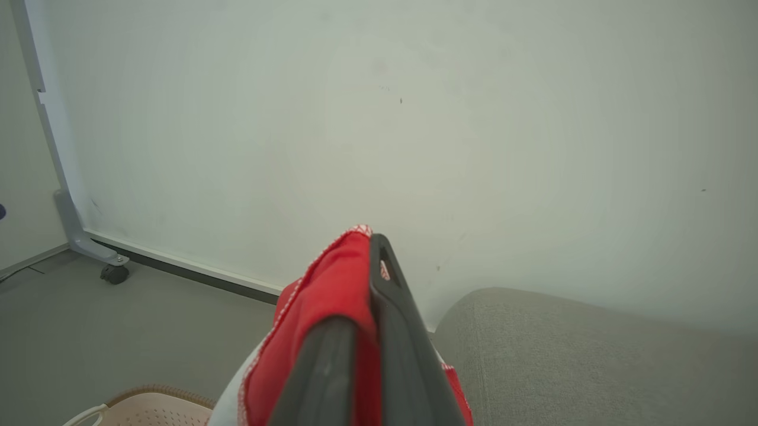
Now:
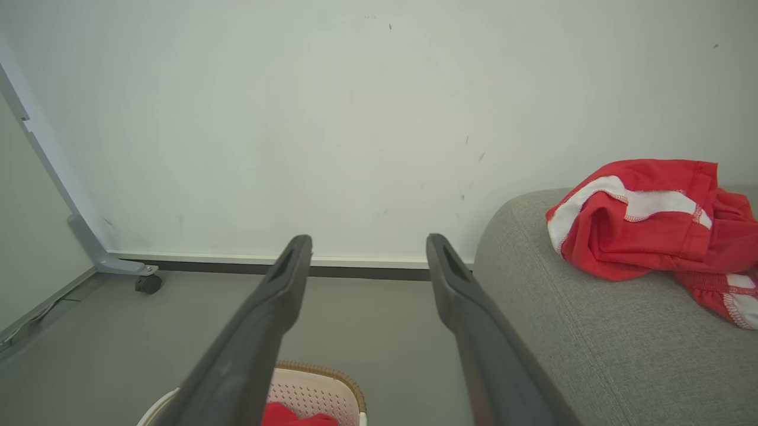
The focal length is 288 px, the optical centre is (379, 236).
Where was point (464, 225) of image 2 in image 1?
[433, 296]
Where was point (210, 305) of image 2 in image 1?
[168, 312]
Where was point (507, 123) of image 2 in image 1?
[492, 213]
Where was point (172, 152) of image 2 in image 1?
[172, 157]
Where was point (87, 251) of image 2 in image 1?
[65, 227]
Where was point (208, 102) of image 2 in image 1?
[217, 122]
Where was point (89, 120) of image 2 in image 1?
[101, 107]
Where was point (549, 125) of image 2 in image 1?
[531, 225]
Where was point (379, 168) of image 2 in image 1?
[364, 222]
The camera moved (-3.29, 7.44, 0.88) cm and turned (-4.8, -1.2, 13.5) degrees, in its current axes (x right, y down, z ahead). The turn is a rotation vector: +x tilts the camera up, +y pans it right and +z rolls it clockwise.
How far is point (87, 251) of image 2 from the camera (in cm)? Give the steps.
Match in image 1: (65, 227)
Lens distortion: too large to triangulate
Estimated depth ~ 77.7 cm
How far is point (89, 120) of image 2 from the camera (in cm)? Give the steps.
Match in image 1: (101, 107)
Lens distortion: too large to triangulate
Estimated depth ~ 66.2 cm
